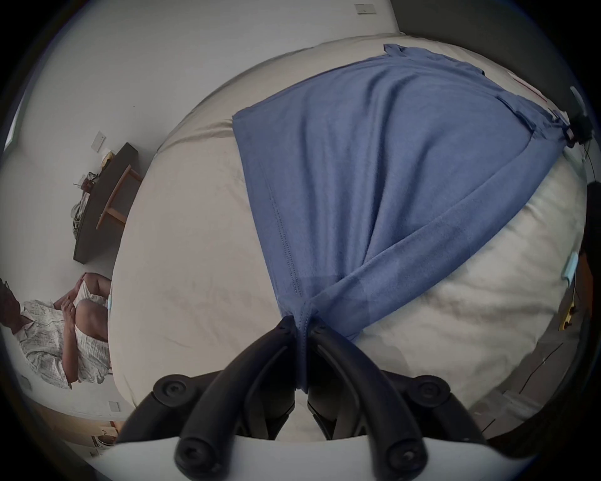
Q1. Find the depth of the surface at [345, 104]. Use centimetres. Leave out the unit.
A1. 21.1

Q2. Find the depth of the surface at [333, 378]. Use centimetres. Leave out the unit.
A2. 6.3

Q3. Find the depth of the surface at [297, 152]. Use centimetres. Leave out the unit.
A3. 20.4

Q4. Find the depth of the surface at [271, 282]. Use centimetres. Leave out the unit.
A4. 15.9

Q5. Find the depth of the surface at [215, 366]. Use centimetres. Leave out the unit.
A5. 14.4

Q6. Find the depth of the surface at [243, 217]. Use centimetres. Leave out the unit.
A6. 20.5

